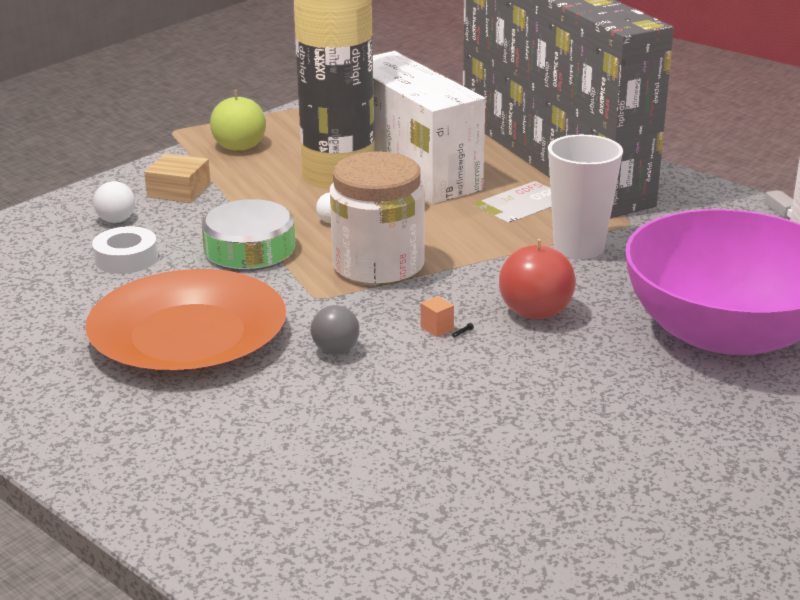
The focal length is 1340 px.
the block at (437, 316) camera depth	1.10 m.
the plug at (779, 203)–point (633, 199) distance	0.14 m.
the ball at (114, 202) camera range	1.28 m.
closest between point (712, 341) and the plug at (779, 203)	Point (712, 341).
